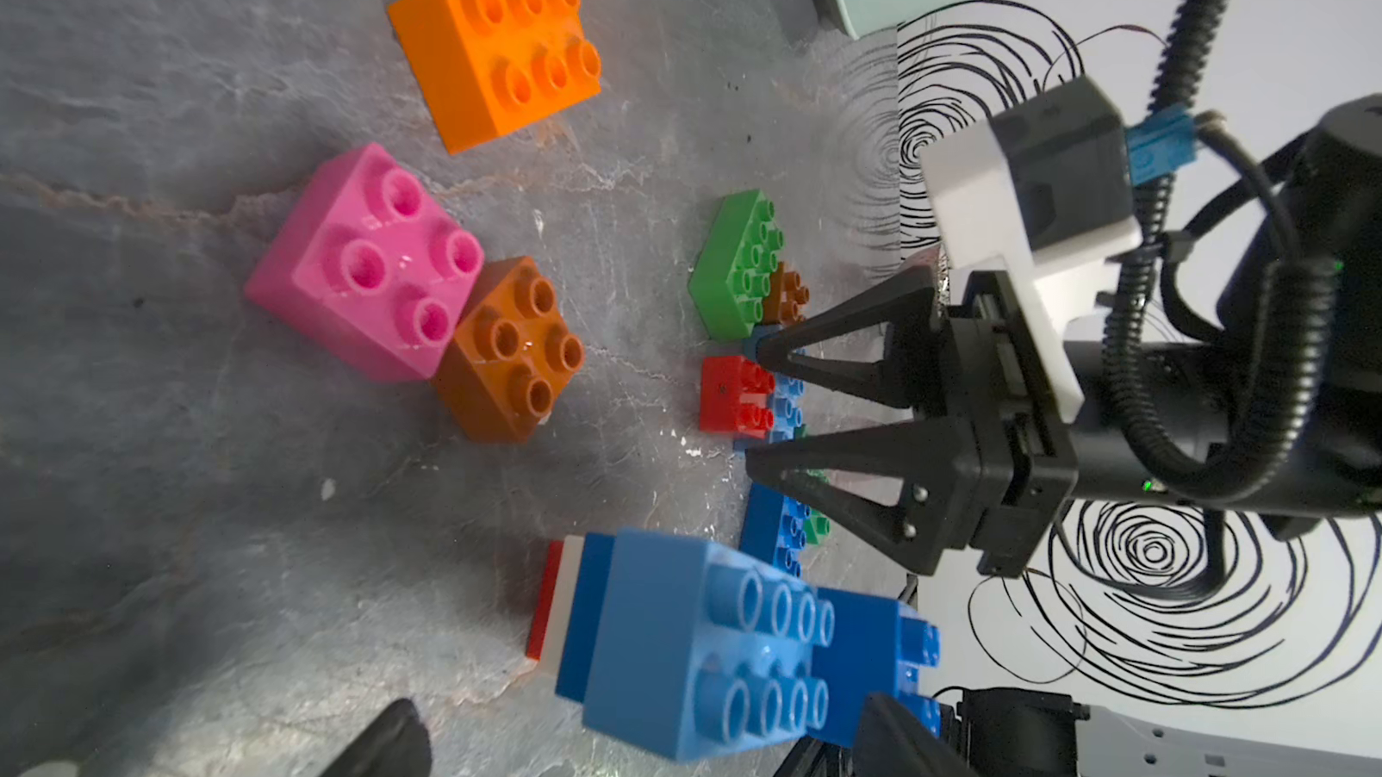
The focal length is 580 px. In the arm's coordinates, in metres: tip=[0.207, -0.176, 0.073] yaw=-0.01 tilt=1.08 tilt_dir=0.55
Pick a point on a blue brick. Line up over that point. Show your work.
Blue brick: pixel (699, 683)
Spot straight below the gripper: (638, 713)
Offset right in the picture ≈ 0.003 m
Offset up in the picture ≈ 0.006 m
Picture right, in the arm's axes = (cos(yaw), sin(yaw)) = (cos(-0.01), sin(-0.01)) = (1.000, -0.010)
Picture up, in the arm's axes = (-sin(yaw), cos(yaw)) = (0.010, 1.000)
Move = offset right · picture right + offset up · picture up = 0.003 · (1.000, -0.010) + 0.006 · (0.010, 1.000) = (0.003, 0.006) m
Goal = tip + move = (0.207, -0.176) + (0.003, 0.006) = (0.210, -0.170) m
Length of the move = √(0.003² + 0.006²) = 0.007 m
Lined up to begin with (within 0.02 m)? 0.007 < 0.02, so yes
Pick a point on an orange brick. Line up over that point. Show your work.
Orange brick: pixel (503, 62)
Spot straight below the gripper: (638, 713)
Offset right in the picture ≈ 0.017 m (measured parallel to the ground, though from here the point appears left of the landing spot)
Offset up in the picture ≈ 0.123 m
Picture right, in the arm's axes = (cos(yaw), sin(yaw)) = (cos(-0.01), sin(-0.01)) = (1.000, -0.010)
Picture up, in the arm's axes = (-sin(yaw), cos(yaw)) = (0.010, 1.000)
Move = offset right · picture right + offset up · picture up = 0.017 · (1.000, -0.010) + 0.123 · (0.010, 1.000) = (0.018, 0.123) m
Goal = tip + move = (0.207, -0.176) + (0.018, 0.123) = (0.225, -0.053) m
Length of the move = √(0.018² + 0.123²) = 0.124 m
Lined up to begin with (within 0.02 m)? 0.124 ≥ 0.02, so no
